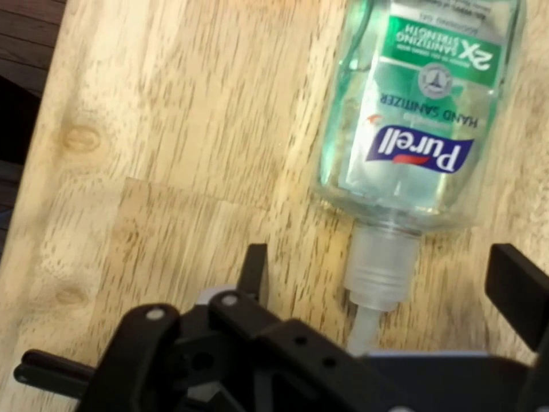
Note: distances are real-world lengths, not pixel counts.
Distance (the spot at (374, 361), the spot at (226, 85))	0.138 metres.
the bottle at pixel (418, 114) camera distance	0.150 metres.
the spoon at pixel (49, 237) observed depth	Not in frame.
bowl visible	False.
